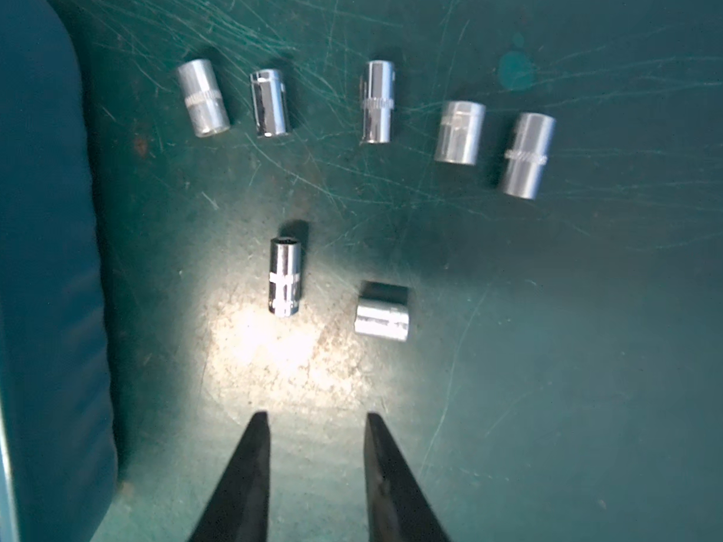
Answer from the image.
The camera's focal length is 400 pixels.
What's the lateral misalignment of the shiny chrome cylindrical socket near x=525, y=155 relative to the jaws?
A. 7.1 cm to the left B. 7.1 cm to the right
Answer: B
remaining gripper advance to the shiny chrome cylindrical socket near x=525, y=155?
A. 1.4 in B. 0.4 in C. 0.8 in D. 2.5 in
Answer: D
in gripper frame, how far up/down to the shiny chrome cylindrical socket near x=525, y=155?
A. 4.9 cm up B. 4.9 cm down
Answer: A
